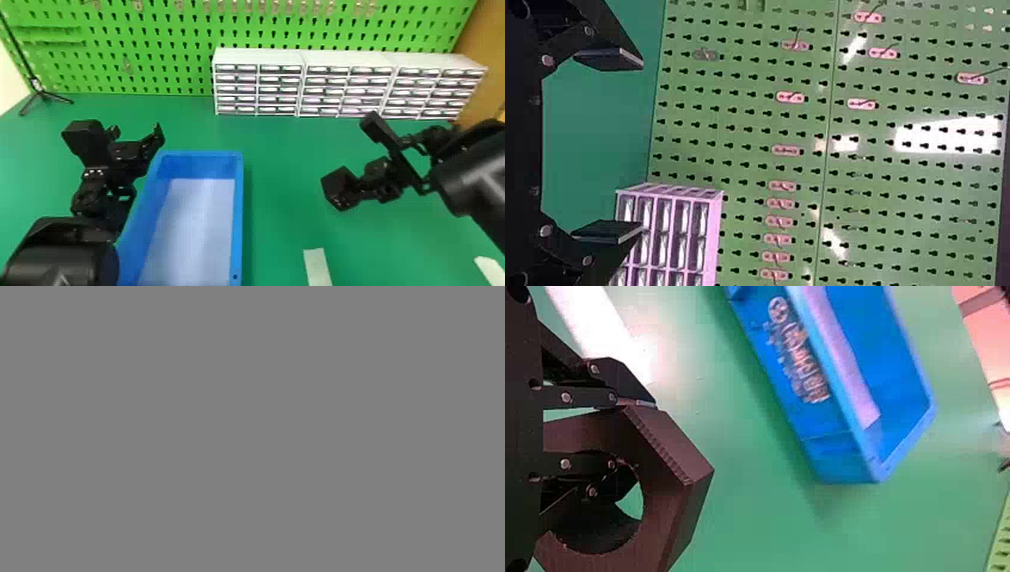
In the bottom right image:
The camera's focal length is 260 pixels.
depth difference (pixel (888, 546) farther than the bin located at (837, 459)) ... 4.9 inches
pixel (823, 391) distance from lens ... 12.4 inches
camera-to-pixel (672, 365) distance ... 12.1 inches
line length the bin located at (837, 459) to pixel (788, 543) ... 5.3 inches
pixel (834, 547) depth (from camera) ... 15.6 inches
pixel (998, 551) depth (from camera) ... 26.8 inches
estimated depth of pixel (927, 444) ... 23.8 inches
